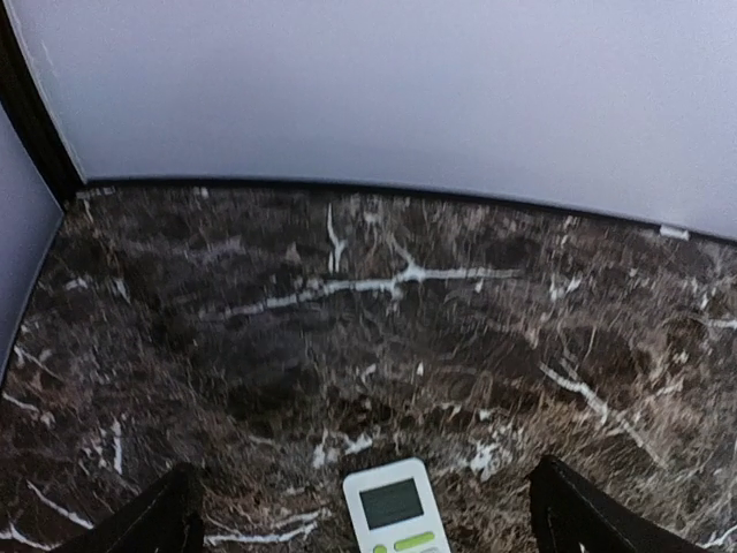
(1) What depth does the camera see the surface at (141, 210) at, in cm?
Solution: 34.5
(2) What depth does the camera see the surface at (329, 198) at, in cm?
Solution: 36.9
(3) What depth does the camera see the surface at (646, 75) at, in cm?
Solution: 26.8
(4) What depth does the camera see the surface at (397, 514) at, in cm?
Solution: 21.9
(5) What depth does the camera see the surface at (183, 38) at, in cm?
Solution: 26.1
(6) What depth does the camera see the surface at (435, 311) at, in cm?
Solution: 31.7
